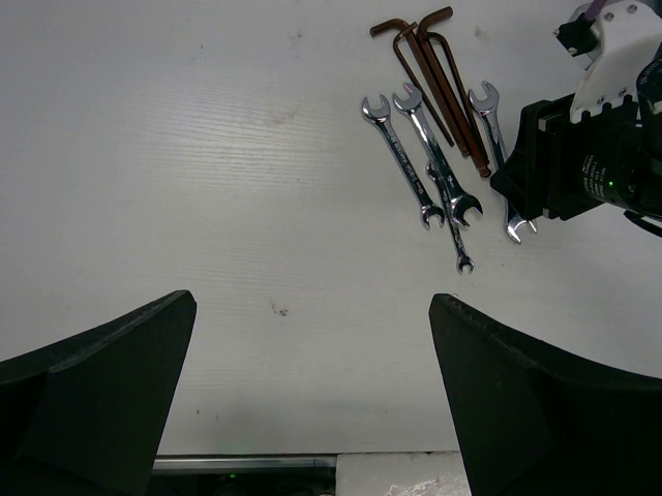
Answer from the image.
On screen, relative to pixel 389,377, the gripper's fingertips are higher.
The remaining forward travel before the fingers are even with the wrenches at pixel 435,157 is 25 centimeters.
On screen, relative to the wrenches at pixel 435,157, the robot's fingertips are lower.
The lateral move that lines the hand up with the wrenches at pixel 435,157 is 11 centimeters to the right.
